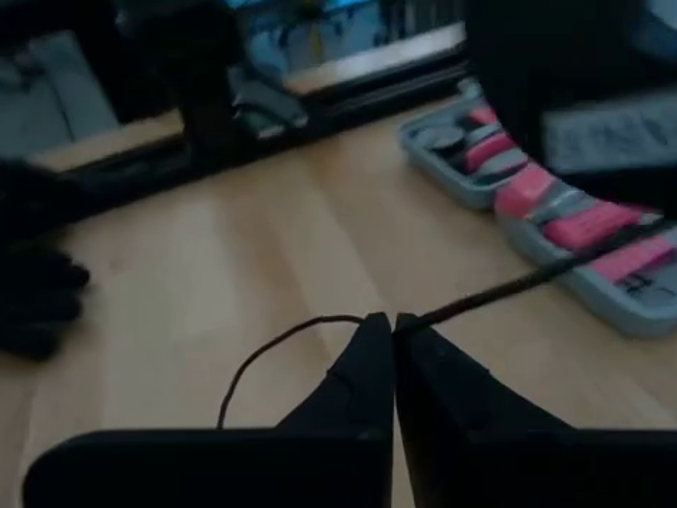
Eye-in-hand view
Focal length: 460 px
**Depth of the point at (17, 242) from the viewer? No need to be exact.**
38 cm

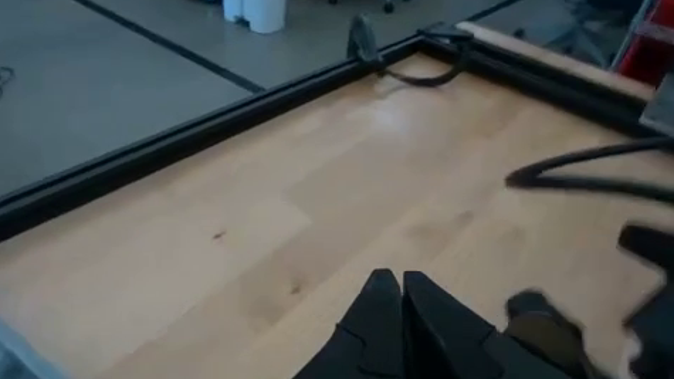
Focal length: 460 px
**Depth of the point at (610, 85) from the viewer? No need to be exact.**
57 cm

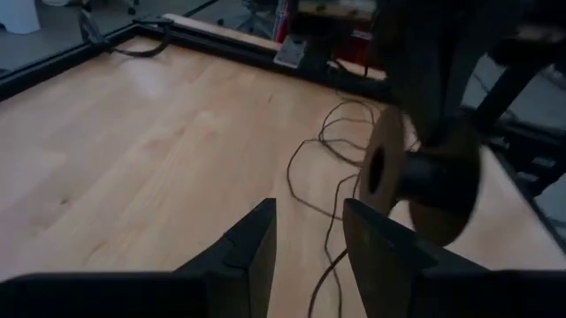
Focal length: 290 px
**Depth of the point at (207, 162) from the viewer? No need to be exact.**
35 cm

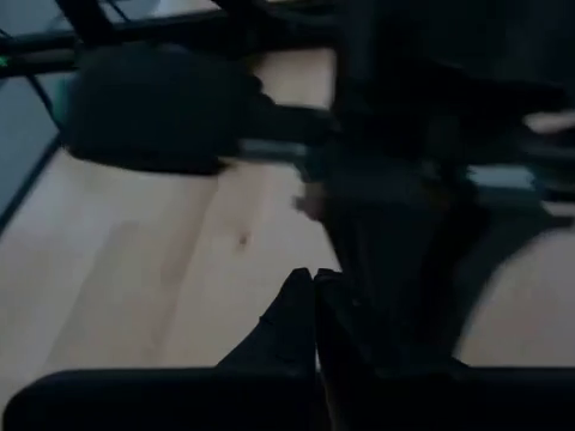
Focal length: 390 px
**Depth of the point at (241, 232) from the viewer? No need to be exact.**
29 cm

